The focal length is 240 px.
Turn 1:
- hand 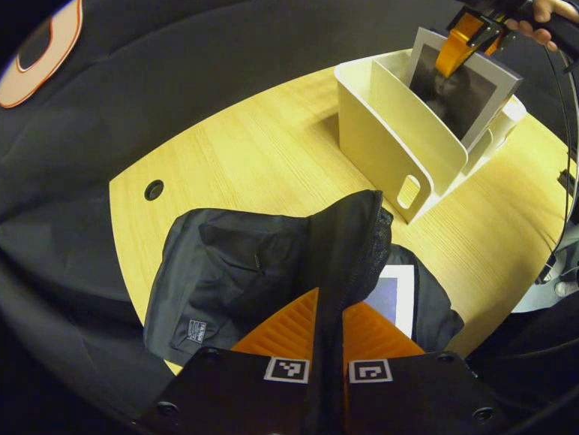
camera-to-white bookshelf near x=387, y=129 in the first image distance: 261 millimeters
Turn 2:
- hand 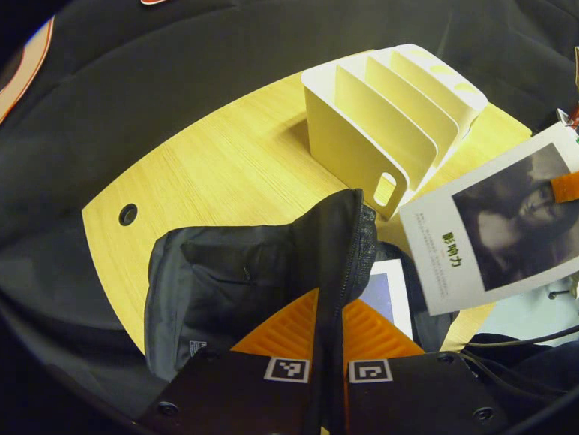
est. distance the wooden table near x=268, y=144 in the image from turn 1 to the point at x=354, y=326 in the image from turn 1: 459 millimeters
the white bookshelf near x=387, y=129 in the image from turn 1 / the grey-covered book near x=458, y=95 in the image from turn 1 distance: 134 millimeters
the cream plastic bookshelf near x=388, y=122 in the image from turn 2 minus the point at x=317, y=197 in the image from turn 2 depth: -91 millimeters
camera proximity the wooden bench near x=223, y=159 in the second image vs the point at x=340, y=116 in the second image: the point at x=340, y=116 in the second image
